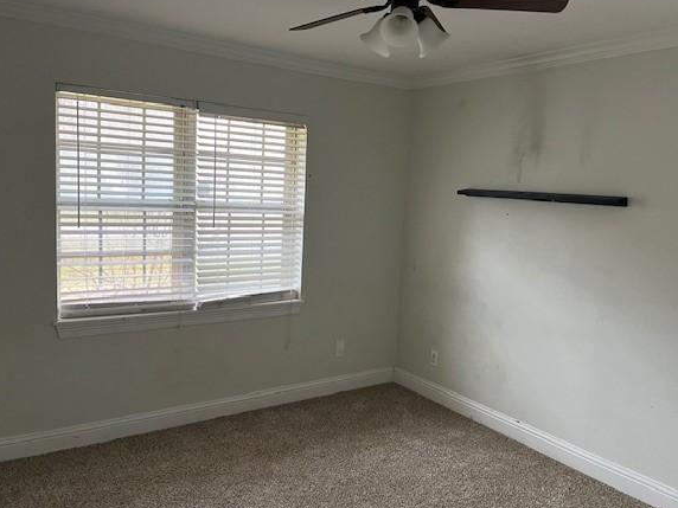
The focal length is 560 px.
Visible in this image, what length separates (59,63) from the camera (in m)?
2.76

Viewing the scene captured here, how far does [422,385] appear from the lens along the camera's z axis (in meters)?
4.00

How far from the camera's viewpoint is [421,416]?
143 inches

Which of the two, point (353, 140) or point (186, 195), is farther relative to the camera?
point (353, 140)

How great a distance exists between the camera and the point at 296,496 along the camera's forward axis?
262cm

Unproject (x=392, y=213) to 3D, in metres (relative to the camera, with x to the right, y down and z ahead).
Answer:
(0.40, -0.30, 4.08)

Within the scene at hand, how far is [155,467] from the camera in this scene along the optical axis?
2.84 meters

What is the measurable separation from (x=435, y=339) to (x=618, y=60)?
207 cm

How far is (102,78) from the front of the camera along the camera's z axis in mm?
2860

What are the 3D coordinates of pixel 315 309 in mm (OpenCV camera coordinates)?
(-158, 380, 3798)

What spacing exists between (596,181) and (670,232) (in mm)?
454

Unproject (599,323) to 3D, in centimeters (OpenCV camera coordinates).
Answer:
(136, 37, 292)

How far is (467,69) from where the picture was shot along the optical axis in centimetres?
351

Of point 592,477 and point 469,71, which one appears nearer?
point 592,477

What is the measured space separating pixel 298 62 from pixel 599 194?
192 centimetres

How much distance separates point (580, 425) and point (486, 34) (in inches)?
83.6

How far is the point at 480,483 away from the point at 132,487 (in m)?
1.70

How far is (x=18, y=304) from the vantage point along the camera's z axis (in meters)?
2.78

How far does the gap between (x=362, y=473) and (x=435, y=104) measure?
243 cm

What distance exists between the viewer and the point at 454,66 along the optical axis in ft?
11.5
